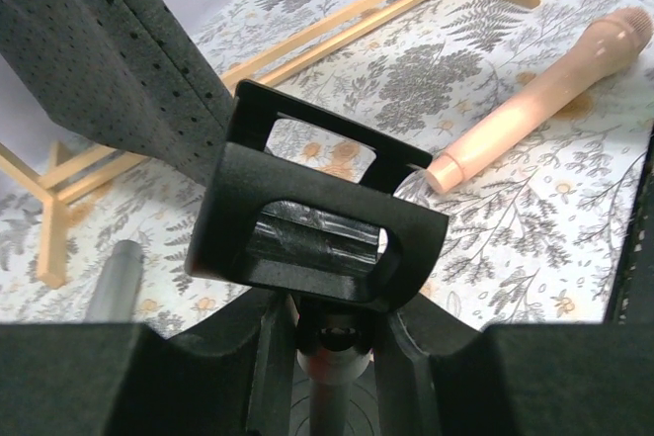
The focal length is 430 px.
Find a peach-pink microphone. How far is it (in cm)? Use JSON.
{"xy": [611, 44], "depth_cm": 34.7}
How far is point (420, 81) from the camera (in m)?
0.456
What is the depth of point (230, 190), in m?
0.069
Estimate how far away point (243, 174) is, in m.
0.069
